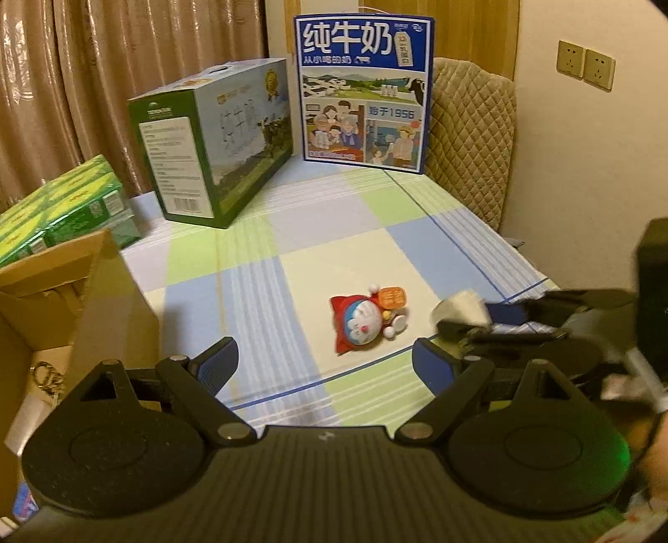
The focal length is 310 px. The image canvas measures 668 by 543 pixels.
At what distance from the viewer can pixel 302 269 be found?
1.177 ft

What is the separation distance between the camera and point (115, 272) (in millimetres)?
216

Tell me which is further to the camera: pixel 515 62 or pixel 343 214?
pixel 515 62

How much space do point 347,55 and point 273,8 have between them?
776 mm

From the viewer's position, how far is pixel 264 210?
1.482 ft

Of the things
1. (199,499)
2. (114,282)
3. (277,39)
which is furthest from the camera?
(277,39)

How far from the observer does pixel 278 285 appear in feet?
1.121

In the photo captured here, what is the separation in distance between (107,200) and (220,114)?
0.196m

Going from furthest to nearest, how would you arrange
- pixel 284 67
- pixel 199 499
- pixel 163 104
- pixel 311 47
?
1. pixel 284 67
2. pixel 311 47
3. pixel 163 104
4. pixel 199 499

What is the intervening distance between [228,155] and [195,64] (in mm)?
972

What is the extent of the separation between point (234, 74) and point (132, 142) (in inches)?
42.10

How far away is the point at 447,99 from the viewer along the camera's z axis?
0.566 metres

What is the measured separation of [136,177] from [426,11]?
126.2 cm

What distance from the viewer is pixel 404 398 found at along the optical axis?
0.239 m

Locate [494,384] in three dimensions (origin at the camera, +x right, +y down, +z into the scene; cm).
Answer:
(5.0, 3.5, 7.9)

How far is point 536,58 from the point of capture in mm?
549

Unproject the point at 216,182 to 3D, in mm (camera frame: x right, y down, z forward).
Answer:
(-142, -108, 374)

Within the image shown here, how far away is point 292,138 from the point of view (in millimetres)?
582

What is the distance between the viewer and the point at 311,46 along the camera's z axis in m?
0.418

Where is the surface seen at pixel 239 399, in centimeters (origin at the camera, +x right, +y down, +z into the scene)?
(-7.5, 11.4, 24.3)

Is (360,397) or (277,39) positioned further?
(277,39)

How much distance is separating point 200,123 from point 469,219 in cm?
38.6

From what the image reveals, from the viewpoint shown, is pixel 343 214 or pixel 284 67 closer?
pixel 343 214
